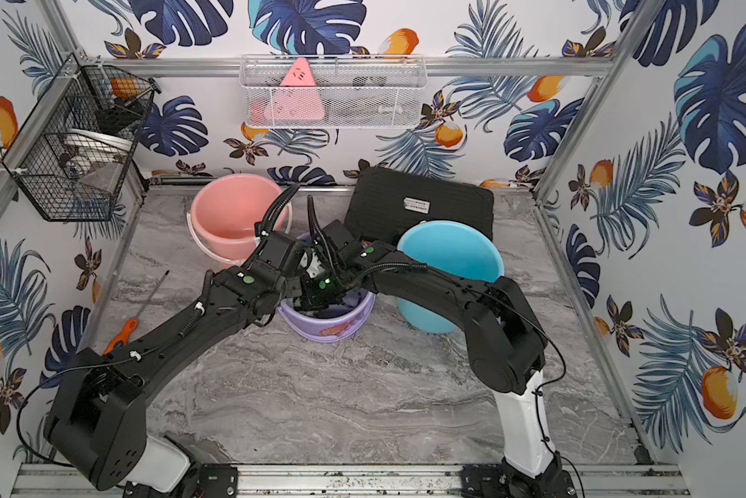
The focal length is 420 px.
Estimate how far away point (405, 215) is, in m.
1.099
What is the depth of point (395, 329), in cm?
96.7
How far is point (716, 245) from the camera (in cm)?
71.0
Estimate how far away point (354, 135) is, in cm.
112.6
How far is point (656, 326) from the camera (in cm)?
84.2
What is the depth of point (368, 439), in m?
0.822
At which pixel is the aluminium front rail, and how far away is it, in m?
(617, 494), 0.772 m
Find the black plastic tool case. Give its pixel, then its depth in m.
(389, 203), 1.114 m
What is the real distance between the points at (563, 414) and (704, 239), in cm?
41.2
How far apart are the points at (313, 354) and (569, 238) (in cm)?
77.0
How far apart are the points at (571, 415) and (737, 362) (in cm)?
28.4
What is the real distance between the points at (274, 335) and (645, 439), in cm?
79.6
